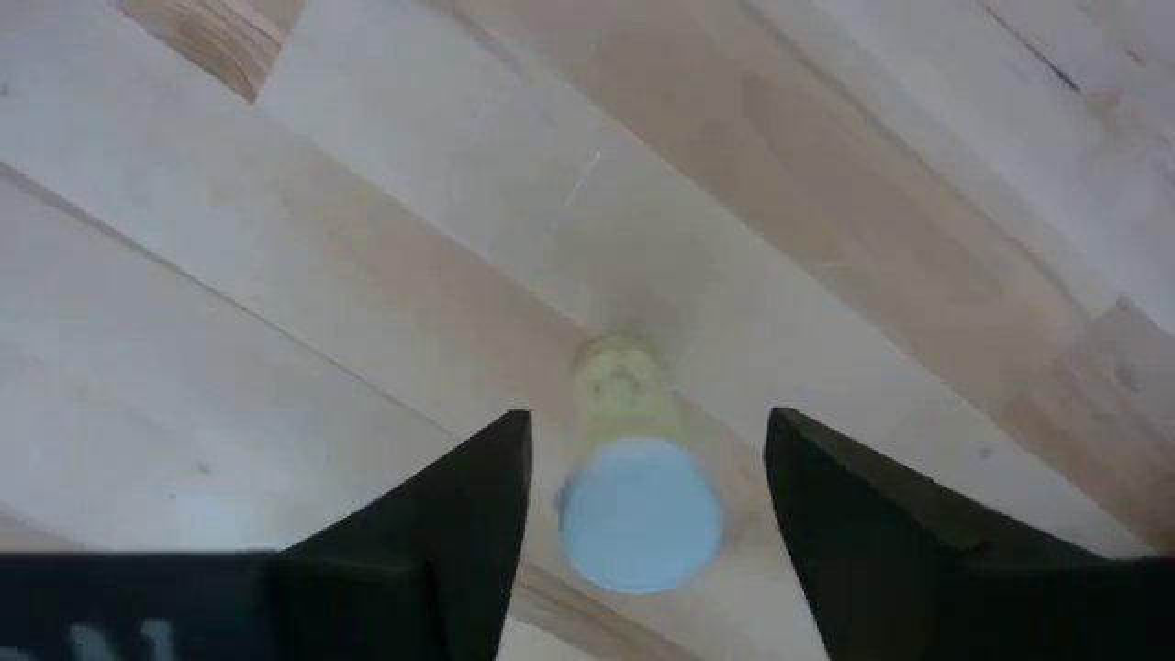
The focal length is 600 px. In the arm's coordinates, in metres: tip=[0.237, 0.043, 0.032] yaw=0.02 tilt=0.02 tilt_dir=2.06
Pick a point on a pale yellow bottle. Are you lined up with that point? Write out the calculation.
Pale yellow bottle: pixel (637, 504)
Going straight down, the gripper lands at: (652, 434)
Offset right in the picture ≈ -0.003 m
Offset up in the picture ≈ -0.003 m
Picture right, in the arm's axes = (cos(yaw), sin(yaw)) = (cos(0.02), sin(0.02)) = (1.000, 0.020)
Picture up, in the arm's axes = (-sin(yaw), cos(yaw)) = (-0.020, 1.000)
Move = offset right * picture right + offset up * picture up = -0.003 * (1.000, 0.020) + (-0.003) * (-0.020, 1.000) = (-0.003, -0.003) m
Target = tip + move = (0.237, 0.043) + (-0.003, -0.003) = (0.234, 0.040) m
Length of the move = sqrt((-0.003)^2 + (-0.003)^2) = 0.004 m
Lined up (within 0.02 m)? 0.004 < 0.02, so yes
